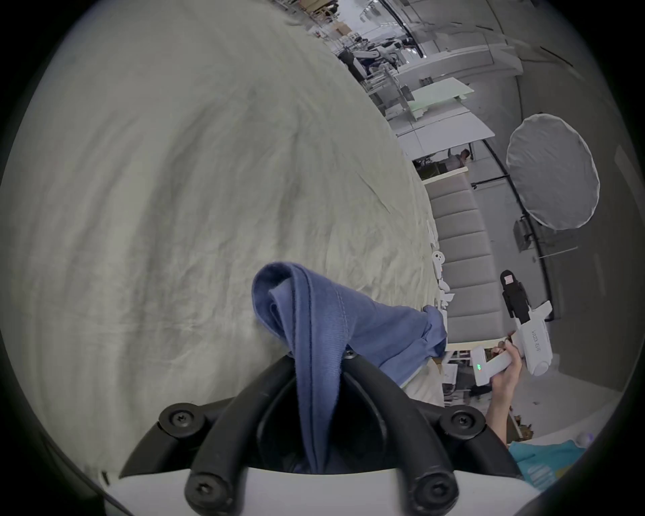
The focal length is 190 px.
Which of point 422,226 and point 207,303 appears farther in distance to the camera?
point 422,226

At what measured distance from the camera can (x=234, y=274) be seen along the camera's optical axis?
11.0cm

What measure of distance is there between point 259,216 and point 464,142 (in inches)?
125.15

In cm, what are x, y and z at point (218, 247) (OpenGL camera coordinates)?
(-6.4, 0.7, -10.7)

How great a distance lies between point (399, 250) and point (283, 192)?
290 mm

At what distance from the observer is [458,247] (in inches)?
38.50

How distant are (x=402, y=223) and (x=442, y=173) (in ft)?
13.495

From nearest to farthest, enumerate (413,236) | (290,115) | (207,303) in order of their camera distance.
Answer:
1. (207,303)
2. (290,115)
3. (413,236)

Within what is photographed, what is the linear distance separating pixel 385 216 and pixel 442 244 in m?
0.957

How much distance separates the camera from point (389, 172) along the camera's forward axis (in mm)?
457

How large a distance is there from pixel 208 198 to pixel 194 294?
6.0 centimetres

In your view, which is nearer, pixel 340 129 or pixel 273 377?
pixel 273 377

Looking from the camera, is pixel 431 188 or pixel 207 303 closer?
pixel 207 303

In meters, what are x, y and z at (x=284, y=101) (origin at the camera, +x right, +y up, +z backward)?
(-0.046, 0.189, -0.177)

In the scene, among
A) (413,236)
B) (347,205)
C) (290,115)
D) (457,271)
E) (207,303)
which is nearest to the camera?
(207,303)

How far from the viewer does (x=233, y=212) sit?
118 mm

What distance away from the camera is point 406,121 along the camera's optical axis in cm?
300.1

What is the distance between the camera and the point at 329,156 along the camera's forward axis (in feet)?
0.753

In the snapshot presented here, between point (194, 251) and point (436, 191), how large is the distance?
1.470 metres

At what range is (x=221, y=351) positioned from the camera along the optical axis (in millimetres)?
94

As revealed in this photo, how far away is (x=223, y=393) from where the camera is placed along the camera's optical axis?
0.087 metres

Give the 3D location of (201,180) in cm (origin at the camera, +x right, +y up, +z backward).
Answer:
(-7.8, 5.0, -10.0)

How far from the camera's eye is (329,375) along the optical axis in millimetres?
78
